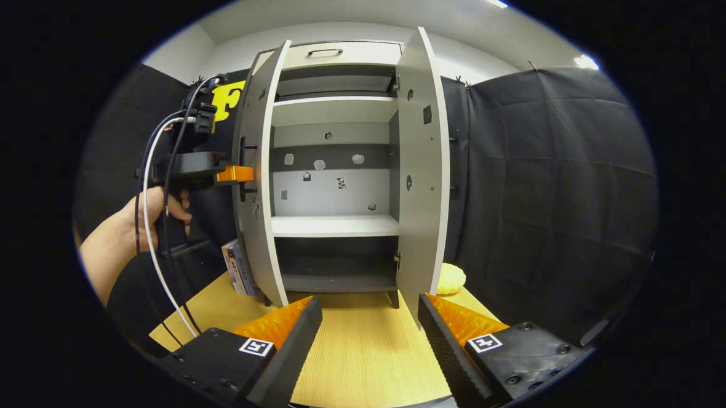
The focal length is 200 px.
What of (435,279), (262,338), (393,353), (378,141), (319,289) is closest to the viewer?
(262,338)

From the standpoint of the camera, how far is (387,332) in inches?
16.82

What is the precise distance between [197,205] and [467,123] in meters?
1.45

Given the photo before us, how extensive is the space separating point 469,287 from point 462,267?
0.473ft

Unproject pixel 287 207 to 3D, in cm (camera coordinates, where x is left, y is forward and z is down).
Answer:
(27.2, 66.9, 1.2)

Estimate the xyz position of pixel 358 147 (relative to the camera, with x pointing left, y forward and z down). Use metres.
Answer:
(0.016, 0.653, -0.223)

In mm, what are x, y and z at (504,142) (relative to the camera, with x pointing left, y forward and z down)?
(-705, 758, -358)

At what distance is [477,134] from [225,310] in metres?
1.42

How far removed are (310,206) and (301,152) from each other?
21.8 cm

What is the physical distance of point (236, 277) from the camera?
471 mm

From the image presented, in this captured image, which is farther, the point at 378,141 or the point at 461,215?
the point at 461,215

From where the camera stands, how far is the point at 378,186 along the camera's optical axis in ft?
2.23

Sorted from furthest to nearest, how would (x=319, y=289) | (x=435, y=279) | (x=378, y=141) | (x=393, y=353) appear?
(x=378, y=141), (x=319, y=289), (x=393, y=353), (x=435, y=279)

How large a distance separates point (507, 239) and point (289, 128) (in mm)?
1087

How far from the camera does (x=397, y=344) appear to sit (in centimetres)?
37.2

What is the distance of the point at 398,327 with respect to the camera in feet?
1.47

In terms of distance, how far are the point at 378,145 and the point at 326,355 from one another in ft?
2.40

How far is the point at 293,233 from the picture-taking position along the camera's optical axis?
0.47 metres

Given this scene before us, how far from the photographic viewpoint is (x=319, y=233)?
47.1 centimetres

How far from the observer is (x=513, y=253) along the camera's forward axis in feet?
2.31

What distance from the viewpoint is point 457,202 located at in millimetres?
957

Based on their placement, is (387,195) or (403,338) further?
(387,195)

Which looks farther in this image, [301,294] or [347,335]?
[301,294]
